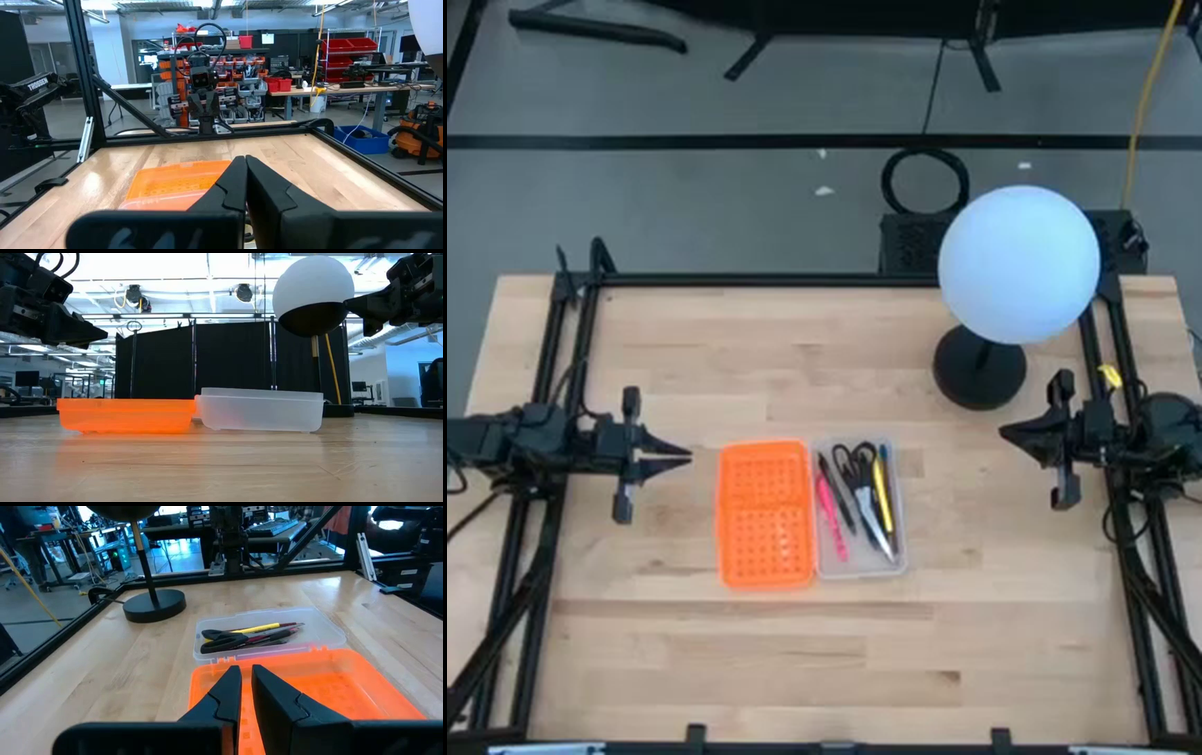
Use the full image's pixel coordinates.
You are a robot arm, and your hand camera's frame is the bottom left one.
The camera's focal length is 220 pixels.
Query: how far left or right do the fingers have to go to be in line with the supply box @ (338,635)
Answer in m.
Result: Maybe 0.187 m to the right.
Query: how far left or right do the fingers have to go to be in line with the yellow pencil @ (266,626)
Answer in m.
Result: Maybe 0.065 m to the right.
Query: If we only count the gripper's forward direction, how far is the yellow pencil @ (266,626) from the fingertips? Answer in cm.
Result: 28.5 cm ahead.
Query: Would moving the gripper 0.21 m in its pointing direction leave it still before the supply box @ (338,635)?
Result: Yes.
